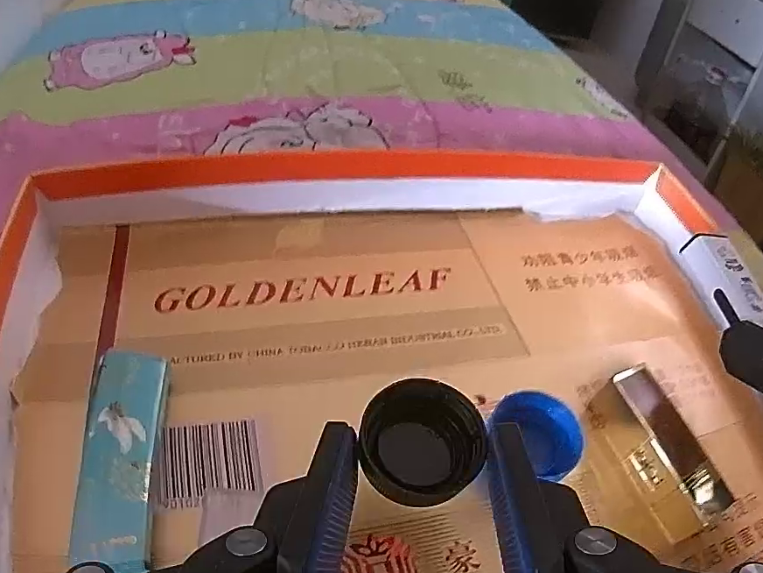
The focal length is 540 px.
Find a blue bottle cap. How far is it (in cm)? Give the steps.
Location: (546, 430)
Endpoints: (509, 393), (576, 468)
Size in pixels = √((576 - 509)² + (468 - 393)²) = 101 px
Real size ≈ 3.1 cm
Distance = focal length × real size / size in pixels = 540 × 3.1 / 101 = 16.6 cm
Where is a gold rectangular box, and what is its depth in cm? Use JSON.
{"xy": [660, 456], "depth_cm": 15.7}
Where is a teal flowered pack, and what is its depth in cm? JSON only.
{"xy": [122, 452], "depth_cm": 12.6}
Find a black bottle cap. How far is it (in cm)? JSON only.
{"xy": [423, 441], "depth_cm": 12.4}
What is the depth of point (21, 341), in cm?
15.0
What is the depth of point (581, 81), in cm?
42.5
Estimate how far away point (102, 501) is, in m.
0.116
